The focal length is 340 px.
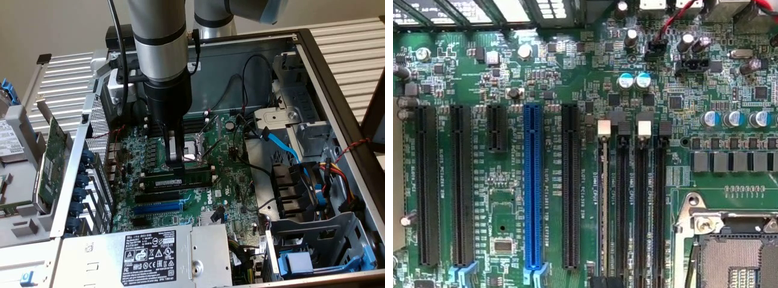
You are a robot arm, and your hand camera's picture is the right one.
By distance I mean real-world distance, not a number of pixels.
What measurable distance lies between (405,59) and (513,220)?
0.11 metres

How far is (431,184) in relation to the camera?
0.19m

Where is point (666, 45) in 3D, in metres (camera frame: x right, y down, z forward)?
(0.040, -0.049, 0.172)

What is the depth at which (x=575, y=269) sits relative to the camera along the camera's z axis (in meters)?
0.19

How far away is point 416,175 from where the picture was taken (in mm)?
186

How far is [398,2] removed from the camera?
0.519ft

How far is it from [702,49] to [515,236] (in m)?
0.14

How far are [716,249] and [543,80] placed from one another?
135 millimetres

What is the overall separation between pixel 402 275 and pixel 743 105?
0.22 m

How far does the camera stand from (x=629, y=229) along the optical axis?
0.616 feet

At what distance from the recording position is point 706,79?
0.19 m

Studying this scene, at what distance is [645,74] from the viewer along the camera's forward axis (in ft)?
0.60

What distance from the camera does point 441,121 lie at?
0.19 m

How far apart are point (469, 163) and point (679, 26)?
139mm

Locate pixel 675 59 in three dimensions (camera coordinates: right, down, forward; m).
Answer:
(0.049, -0.046, 0.189)

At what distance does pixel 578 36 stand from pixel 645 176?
8.6 cm

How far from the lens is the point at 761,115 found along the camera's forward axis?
7.05 inches

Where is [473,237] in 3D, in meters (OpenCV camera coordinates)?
(-0.064, 0.054, 0.193)
